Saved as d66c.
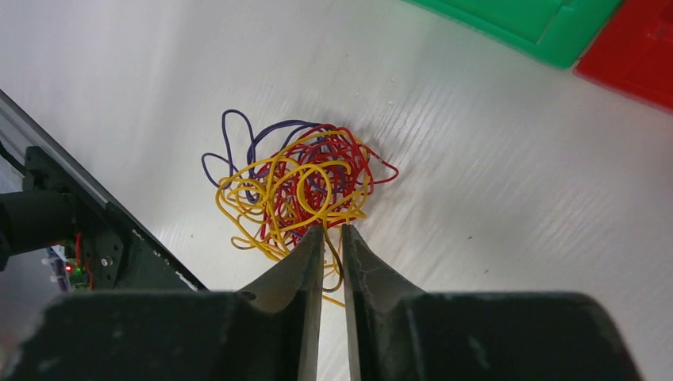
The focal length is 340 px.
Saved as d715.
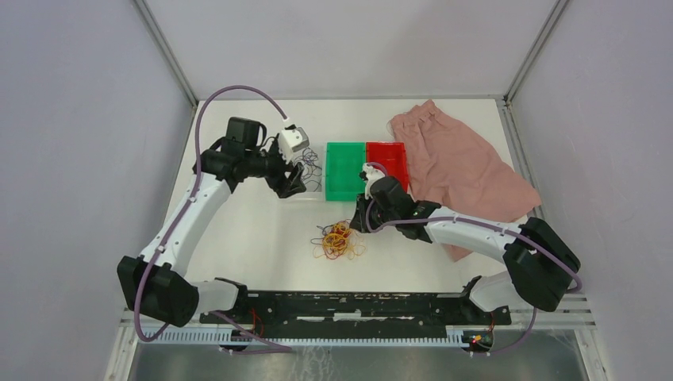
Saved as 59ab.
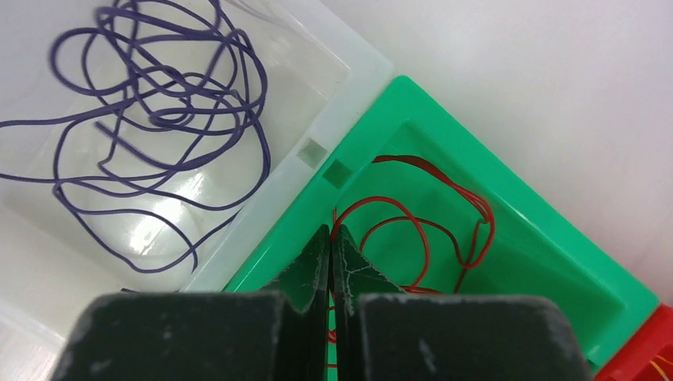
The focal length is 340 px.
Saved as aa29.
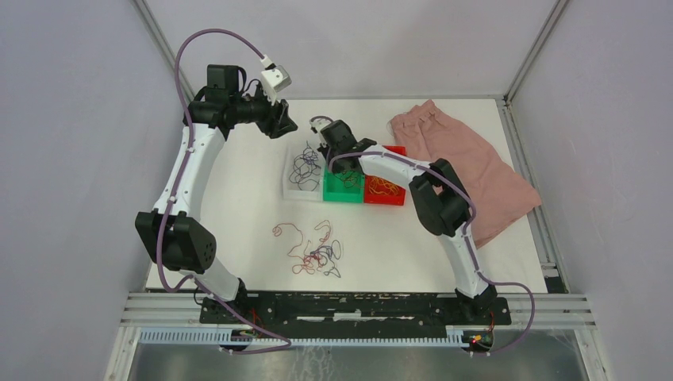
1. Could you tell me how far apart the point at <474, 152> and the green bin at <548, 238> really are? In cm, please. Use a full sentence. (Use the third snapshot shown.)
The estimated distance from the green bin at <548, 238> to the point at <474, 152> is 3.9cm.
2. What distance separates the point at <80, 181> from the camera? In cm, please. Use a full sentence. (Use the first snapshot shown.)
The point at <80, 181> lies at roughly 37.0cm from the camera.
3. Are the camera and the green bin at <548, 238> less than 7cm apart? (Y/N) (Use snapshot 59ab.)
N
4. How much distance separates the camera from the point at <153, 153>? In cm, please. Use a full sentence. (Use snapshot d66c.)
The photo places the point at <153, 153> at a depth of 31.1cm.
